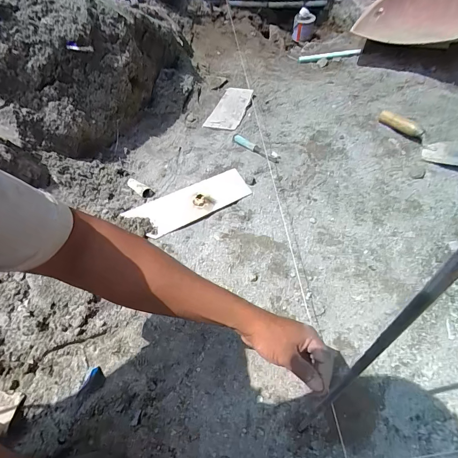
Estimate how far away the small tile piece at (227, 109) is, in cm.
102.3
